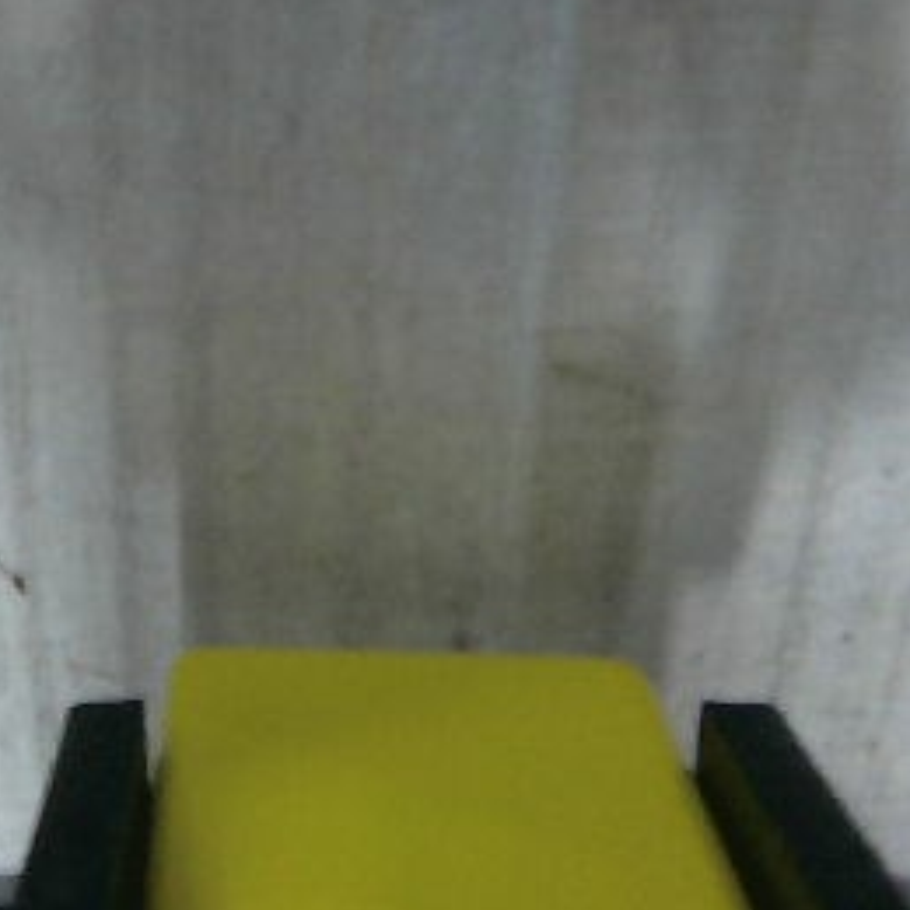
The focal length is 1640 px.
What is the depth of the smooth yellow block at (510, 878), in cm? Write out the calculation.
Real span: about 4.4 cm
Opposite edges: (152, 878), (729, 878)
Span in the image = 729 - 152 = 577 px
Distance = focal length * real span / span in the image = 1640 * 4.4 / 577 = 12.5 cm
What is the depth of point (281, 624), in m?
0.18
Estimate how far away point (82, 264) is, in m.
0.16
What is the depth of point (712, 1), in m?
0.15
